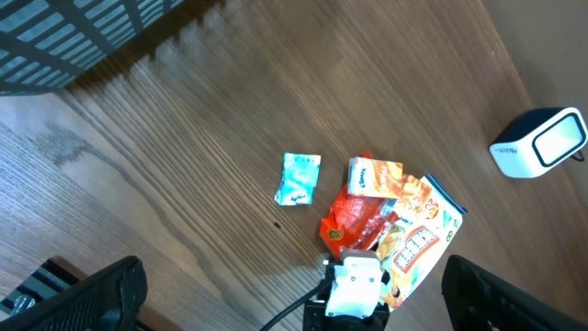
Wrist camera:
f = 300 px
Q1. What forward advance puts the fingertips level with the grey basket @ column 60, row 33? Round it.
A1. 15 cm along the approach axis.

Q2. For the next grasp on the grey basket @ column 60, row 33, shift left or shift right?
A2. Pretty sure it's left.

